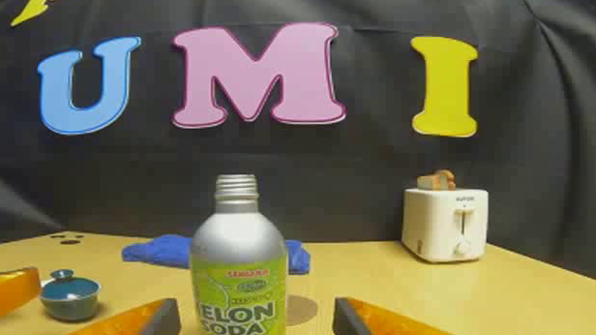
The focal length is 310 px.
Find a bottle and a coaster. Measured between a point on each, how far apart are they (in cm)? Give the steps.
Bottle: at (238, 281), depth: about 19.2 cm
Coaster: at (302, 310), depth: about 36.5 cm
Offset in the image plane: about 12.7 cm
Depth offset = 36.5 - 19.2 = 17.3 cm
Distance = sqrt(offset in the image plane^2 + depth offset^2) = sqrt(12.7^2 + 17.3^2) = 21.5 cm
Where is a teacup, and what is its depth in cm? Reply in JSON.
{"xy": [70, 296], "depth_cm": 27.9}
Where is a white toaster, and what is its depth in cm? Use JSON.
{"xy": [445, 224], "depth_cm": 50.5}
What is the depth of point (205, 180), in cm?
71.1
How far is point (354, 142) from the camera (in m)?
0.661
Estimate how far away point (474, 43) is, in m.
0.557
